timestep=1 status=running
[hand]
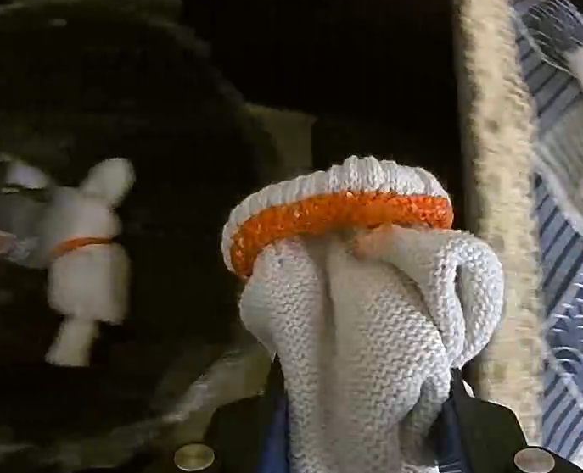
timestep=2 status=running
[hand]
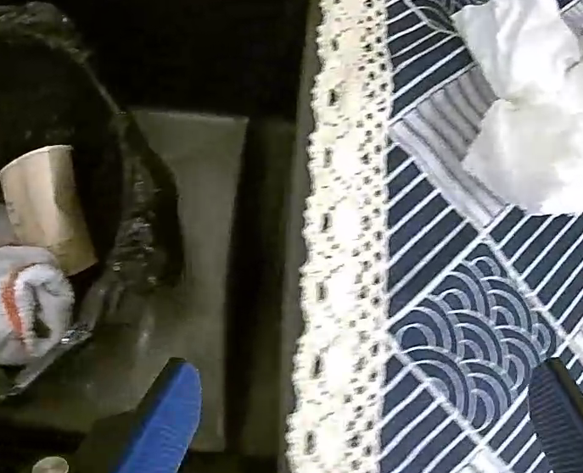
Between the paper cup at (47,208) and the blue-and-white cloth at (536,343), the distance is thirty-one centimetres.
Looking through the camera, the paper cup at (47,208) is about thirty-two centimetres away.
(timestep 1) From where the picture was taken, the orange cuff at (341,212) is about eleven centimetres away.
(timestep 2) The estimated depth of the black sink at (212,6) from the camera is thirty-one centimetres.
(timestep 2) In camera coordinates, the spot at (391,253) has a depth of twenty-four centimetres.
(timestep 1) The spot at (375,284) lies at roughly ten centimetres from the camera.
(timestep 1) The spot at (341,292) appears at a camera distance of eleven centimetres.
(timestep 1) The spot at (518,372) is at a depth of twenty-three centimetres.
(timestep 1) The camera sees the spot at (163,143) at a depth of thirty-three centimetres.
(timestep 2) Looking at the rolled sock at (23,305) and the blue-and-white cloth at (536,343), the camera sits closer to the blue-and-white cloth.
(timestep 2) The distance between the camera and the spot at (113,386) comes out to thirty-seven centimetres.
